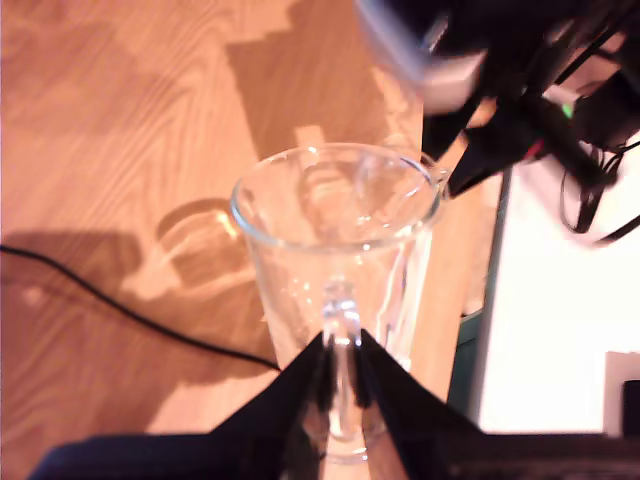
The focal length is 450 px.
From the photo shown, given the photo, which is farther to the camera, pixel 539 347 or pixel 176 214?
pixel 539 347

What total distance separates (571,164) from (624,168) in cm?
33.7

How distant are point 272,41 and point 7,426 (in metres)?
0.38

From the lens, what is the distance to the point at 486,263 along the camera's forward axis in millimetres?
431

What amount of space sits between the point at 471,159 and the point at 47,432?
318 millimetres

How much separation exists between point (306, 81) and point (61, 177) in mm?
225

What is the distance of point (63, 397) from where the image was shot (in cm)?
30.5

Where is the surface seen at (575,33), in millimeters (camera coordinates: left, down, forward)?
(-114, -101, 213)

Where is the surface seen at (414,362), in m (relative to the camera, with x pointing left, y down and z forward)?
(-0.068, 0.093, 0.372)

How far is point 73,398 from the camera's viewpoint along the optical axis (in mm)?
306

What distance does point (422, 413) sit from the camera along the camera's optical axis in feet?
0.28

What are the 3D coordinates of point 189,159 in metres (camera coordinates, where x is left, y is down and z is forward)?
(0.119, -0.075, 0.378)

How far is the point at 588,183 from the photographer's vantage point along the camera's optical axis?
0.725 ft

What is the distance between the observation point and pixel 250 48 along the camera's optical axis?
426mm

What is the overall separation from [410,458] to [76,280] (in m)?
0.33

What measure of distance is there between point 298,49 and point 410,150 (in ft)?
0.48

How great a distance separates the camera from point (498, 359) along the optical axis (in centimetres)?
39.2

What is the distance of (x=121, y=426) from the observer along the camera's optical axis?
0.31m

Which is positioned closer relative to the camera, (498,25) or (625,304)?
(498,25)

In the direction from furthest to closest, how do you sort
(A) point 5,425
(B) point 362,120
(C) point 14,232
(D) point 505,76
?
(B) point 362,120 > (C) point 14,232 > (A) point 5,425 > (D) point 505,76

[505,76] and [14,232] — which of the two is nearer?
[505,76]

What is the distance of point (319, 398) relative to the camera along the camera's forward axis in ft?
0.33

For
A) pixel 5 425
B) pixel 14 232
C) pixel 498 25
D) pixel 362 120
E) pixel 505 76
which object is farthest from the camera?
pixel 362 120
